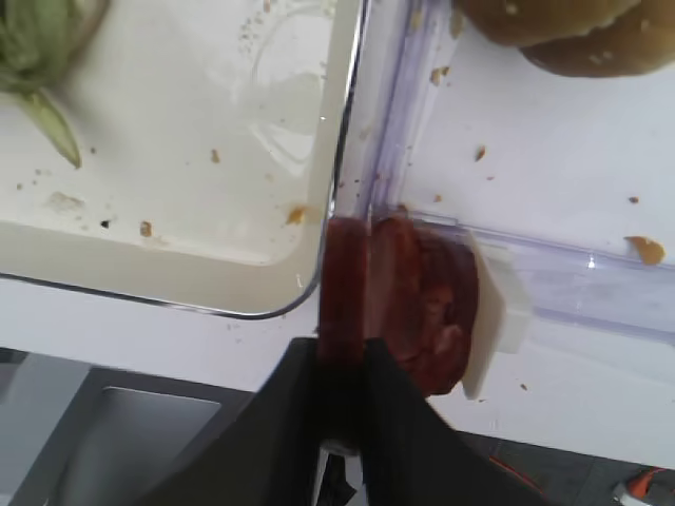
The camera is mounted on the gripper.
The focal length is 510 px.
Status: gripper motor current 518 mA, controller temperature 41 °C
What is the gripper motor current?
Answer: 518 mA
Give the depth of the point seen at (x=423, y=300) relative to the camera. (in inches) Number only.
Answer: 6.0
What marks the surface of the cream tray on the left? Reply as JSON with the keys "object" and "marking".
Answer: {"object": "cream tray", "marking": "scattered brown crumbs"}
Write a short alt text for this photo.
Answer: Gripper over a reddish-brown item beside a cream tray
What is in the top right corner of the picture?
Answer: There are rounded, shiny brown pieces that look like bread buns.
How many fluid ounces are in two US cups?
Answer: Two US cups hold 16 US fluid ounces.
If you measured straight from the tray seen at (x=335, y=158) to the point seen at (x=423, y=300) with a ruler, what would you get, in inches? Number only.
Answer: 2.2
